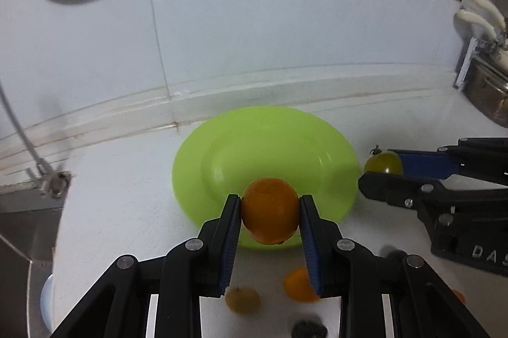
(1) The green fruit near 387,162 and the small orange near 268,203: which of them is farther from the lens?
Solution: The green fruit
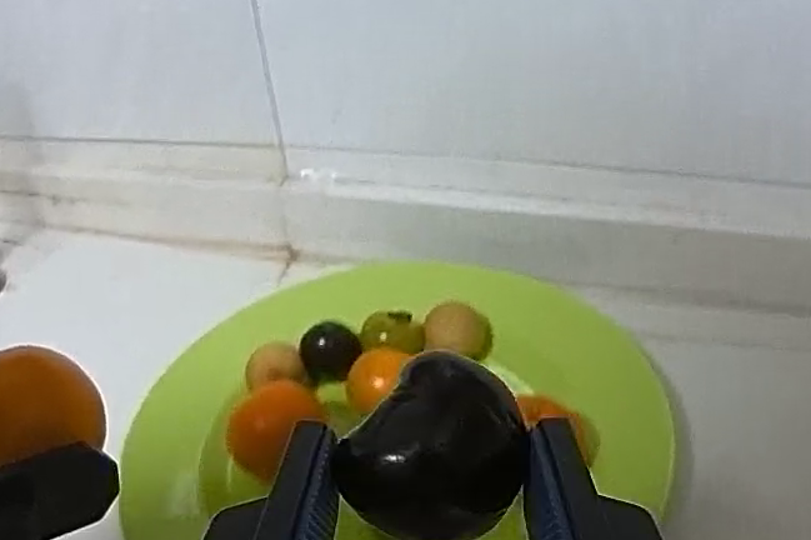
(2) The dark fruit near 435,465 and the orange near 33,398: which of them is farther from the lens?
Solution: The orange
